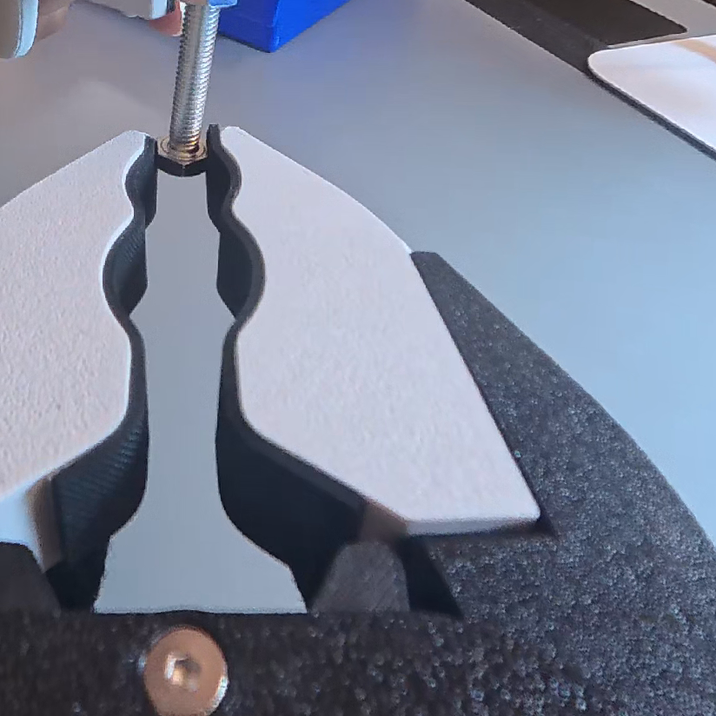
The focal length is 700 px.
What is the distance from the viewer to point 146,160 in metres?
0.108

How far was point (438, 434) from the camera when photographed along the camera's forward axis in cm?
7.9

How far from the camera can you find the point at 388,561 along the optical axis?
0.068 m

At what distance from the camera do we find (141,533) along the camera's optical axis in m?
0.204

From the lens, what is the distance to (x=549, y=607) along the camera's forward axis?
0.069 m

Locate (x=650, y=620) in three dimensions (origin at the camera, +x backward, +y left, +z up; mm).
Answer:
(-70, -22, -19)

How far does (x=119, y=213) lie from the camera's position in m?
0.096

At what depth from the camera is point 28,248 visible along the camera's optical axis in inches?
3.43

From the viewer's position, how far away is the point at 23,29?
11.9 cm

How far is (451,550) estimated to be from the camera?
0.233 feet
